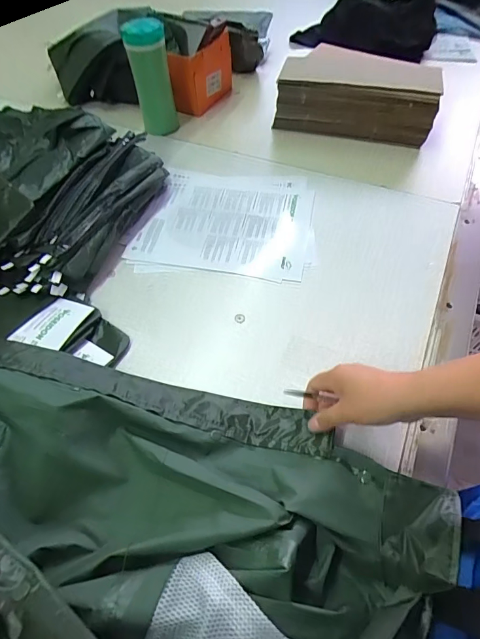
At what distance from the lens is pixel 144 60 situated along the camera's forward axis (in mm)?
677

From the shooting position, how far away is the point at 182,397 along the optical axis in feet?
1.57

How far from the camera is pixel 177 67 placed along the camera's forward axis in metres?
0.72

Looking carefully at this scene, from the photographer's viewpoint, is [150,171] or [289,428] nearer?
[289,428]

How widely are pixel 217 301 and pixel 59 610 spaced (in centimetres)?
37.7

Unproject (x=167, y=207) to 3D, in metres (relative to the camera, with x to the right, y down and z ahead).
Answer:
(-0.127, -0.197, 0.680)

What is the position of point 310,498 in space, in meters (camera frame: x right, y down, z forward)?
(0.065, 0.164, 0.356)

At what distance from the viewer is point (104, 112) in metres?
0.87

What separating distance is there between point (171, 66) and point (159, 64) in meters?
0.05

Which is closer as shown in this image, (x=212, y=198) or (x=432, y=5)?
(x=212, y=198)

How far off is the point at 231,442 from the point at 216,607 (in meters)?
0.16

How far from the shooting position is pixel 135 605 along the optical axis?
317mm

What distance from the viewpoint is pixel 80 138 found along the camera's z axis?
2.204 feet

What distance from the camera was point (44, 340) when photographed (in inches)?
19.64

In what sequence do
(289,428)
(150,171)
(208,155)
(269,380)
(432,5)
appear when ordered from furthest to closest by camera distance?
(432,5) > (208,155) > (150,171) > (269,380) > (289,428)

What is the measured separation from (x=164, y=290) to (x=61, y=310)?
14.3 centimetres

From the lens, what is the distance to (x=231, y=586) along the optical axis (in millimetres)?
322

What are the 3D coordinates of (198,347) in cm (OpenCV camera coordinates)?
(-5.6, 3.7, 52.2)

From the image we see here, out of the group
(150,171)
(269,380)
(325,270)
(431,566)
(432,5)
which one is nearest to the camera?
(431,566)

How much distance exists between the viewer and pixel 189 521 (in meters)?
0.38

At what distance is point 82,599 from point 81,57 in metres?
0.91

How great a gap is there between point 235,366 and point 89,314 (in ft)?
0.70

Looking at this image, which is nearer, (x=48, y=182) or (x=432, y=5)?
(x=48, y=182)
